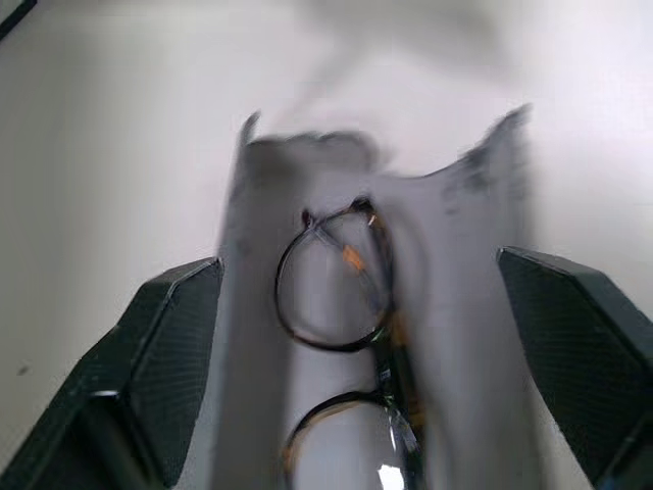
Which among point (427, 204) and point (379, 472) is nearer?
point (379, 472)

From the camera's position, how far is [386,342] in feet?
0.501

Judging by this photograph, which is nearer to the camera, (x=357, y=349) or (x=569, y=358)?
(x=569, y=358)

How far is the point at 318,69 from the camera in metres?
0.212

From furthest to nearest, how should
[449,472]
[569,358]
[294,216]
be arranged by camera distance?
[294,216] > [449,472] > [569,358]

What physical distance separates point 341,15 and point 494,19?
8.6 centimetres

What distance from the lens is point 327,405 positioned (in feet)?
0.472

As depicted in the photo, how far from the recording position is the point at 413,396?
14.4cm

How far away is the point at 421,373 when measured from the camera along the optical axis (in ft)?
0.484

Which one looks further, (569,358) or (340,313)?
(340,313)

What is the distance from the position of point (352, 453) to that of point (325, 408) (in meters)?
0.017

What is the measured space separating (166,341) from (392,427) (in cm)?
10.1

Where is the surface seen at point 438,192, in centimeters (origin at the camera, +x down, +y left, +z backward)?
(-2.3, -5.1, -17.8)

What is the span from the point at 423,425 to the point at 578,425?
0.077m

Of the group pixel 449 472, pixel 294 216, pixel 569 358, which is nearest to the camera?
pixel 569 358

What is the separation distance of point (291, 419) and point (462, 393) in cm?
6.2

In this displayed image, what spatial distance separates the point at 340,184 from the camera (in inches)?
7.16

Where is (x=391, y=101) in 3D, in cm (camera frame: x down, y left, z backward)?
(-7.1, -3.5, -20.1)

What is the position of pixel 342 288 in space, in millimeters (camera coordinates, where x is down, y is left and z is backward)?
(18, -8, -162)

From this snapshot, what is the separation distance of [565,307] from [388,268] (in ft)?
0.306

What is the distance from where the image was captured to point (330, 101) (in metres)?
0.202

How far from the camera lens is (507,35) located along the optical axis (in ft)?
0.716

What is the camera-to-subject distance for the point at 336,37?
0.222m
